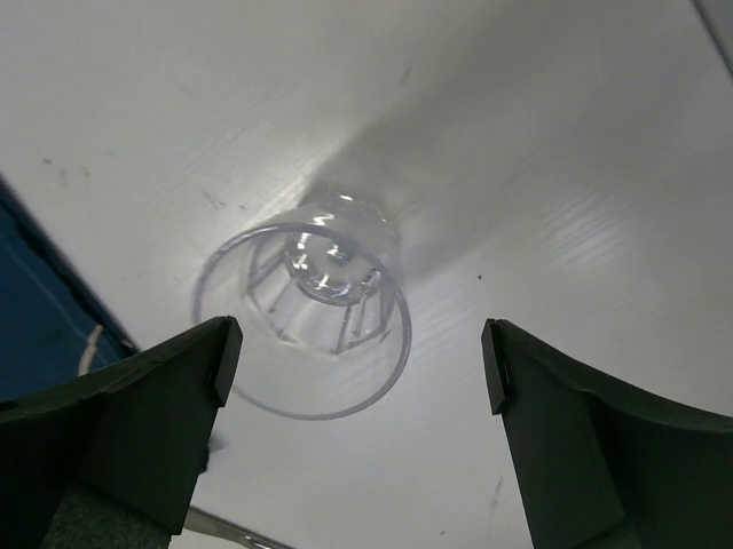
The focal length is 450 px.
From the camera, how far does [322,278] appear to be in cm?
25.4

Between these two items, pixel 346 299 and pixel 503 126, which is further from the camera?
pixel 346 299

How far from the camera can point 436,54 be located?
205mm

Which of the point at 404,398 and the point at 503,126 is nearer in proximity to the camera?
the point at 503,126

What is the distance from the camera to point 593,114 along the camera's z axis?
0.684 feet

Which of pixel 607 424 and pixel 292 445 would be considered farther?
pixel 292 445

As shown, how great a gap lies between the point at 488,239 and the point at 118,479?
19.4 cm

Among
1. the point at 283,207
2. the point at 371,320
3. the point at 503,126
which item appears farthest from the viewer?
the point at 371,320

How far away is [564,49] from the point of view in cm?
20.0

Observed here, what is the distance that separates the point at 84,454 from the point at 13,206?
246mm

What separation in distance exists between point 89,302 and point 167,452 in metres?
0.210

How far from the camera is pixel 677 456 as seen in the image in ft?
0.184

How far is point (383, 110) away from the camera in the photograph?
0.710 ft

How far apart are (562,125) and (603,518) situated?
0.183 meters

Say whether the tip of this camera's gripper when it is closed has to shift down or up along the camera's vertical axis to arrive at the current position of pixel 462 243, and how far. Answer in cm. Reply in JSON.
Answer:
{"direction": "up", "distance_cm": 3.4}

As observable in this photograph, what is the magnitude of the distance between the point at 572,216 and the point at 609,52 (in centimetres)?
7.6

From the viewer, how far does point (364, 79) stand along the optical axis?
0.695ft

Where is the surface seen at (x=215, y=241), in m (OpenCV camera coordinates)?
(-0.090, -0.016, 0.251)

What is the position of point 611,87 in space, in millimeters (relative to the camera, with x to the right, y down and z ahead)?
(107, -84, 204)

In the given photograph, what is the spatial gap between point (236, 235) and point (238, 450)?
158mm

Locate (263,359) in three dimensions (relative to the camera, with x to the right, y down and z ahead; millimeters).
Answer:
(-70, 55, 278)

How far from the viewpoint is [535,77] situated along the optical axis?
0.672 feet

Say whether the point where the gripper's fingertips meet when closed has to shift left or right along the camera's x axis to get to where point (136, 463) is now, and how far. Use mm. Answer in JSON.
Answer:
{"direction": "left", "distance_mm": 44}

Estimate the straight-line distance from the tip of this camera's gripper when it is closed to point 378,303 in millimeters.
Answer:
108

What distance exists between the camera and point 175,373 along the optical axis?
111 mm

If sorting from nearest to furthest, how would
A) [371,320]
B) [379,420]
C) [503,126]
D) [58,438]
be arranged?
[58,438] → [503,126] → [371,320] → [379,420]

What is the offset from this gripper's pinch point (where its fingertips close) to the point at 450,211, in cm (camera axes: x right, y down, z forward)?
(4.4, -5.0, 8.3)
